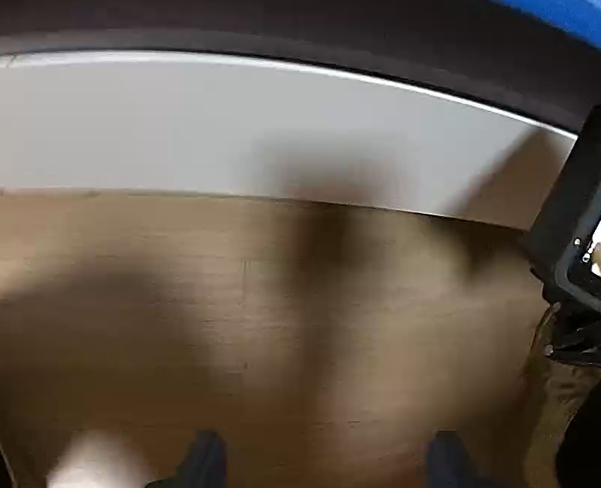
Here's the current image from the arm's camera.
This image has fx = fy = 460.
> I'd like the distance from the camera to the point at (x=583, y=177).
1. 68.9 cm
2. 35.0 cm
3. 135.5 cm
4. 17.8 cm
4. 17.8 cm
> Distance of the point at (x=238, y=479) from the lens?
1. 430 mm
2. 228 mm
1. 430 mm
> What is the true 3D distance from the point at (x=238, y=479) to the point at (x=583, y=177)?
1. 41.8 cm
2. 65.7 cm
1. 41.8 cm
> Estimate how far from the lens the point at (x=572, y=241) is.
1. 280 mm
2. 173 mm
2. 173 mm
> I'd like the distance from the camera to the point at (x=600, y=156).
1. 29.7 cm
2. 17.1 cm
2. 17.1 cm
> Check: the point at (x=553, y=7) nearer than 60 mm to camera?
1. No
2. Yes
1. No
